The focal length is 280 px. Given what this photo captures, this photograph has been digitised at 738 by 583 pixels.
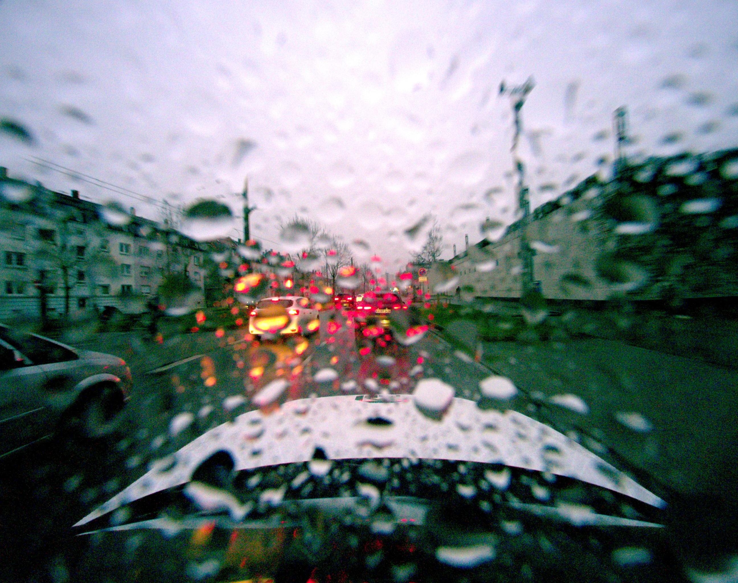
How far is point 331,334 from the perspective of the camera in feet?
27.6

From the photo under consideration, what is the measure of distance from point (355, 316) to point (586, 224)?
44.6 ft

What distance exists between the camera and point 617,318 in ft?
31.8

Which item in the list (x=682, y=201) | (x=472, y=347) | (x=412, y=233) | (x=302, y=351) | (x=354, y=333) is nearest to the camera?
(x=472, y=347)

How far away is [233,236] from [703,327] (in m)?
20.5

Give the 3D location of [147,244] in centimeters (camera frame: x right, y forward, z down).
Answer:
(-3722, 4534, -734)

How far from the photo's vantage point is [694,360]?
14.8ft

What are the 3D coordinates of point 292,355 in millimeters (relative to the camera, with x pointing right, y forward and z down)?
(-2569, 8653, 2037)

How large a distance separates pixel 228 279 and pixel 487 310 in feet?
50.9

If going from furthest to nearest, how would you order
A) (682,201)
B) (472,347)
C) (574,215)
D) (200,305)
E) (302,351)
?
(200,305), (574,215), (682,201), (302,351), (472,347)

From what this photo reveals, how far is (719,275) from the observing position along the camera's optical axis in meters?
11.8

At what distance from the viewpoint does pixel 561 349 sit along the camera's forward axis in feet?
20.0

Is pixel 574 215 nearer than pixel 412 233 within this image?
Yes

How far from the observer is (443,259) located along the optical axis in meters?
19.2

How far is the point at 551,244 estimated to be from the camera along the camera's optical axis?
17458 millimetres

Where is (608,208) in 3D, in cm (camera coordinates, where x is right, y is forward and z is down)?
(1087, 1281, -373)

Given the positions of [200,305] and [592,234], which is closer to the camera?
[592,234]

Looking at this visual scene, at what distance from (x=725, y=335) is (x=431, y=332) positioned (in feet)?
22.9

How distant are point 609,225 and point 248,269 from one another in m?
17.9

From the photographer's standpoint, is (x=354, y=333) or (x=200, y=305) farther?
(x=200, y=305)

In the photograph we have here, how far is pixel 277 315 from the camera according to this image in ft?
28.6

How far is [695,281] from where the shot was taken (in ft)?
39.0

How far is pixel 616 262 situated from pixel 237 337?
15916 mm
